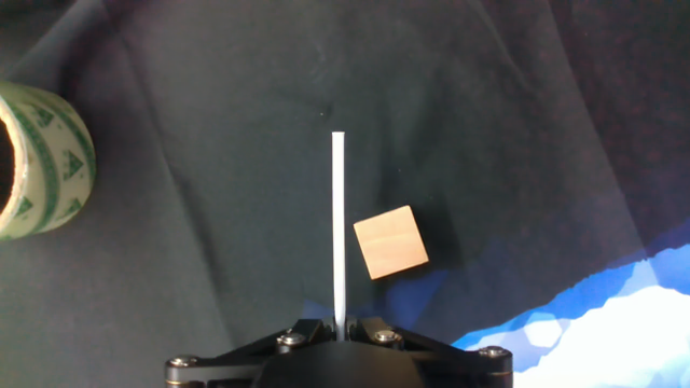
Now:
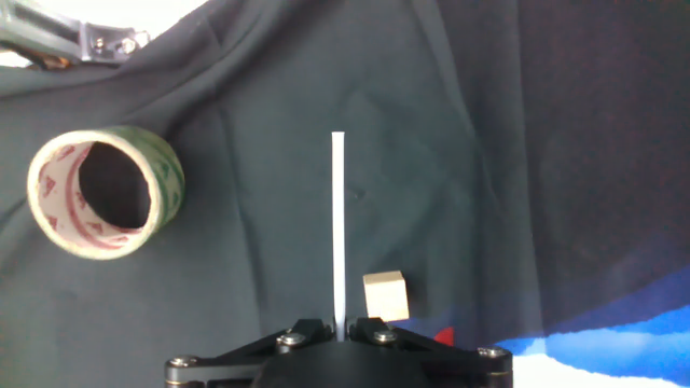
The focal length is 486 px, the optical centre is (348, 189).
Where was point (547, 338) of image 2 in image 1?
[653, 259]
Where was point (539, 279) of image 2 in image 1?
[615, 174]
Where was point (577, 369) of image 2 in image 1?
out of view
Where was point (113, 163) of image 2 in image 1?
[2, 141]
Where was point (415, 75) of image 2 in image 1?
out of view
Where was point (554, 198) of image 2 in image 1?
[605, 52]
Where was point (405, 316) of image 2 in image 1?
[423, 258]
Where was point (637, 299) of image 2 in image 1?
out of view
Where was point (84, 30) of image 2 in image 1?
out of view
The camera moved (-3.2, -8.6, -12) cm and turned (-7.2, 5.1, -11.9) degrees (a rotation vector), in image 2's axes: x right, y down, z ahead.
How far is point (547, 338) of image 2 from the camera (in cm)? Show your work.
In image 1: (653, 259)
Lens distortion: small
Without the rotation = (653, 259) rotated by (7.2, -5.1, 11.9) degrees = (578, 249)
Parallax in y = 249 - 338 = -89 px
Pixels from centre = 249 - 189 = 60 px
Depth = (focal length * move down - pixels from centre * move ahead) / parallax = (486 * (-8.6) - 60 * (-12)) / (-89) = (-4179.6 - (-720)) / (-89) = -3459.6 / (-89) = 38.9 cm
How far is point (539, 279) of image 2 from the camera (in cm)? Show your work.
In image 1: (615, 174)
Lens distortion: small
Without the rotation = (615, 174) rotated by (7.2, -5.1, 11.9) degrees = (566, 164)
Parallax in y = 164 - 279 = -115 px
Pixels from centre = 164 - 189 = -25 px
Depth = (focal length * move down - pixels from centre * move ahead) / parallax = (486 * (-8.6) - (-25) * (-12)) / (-115) = (-4179.6 - 300) / (-115) = -4479.6 / (-115) = 39.0 cm
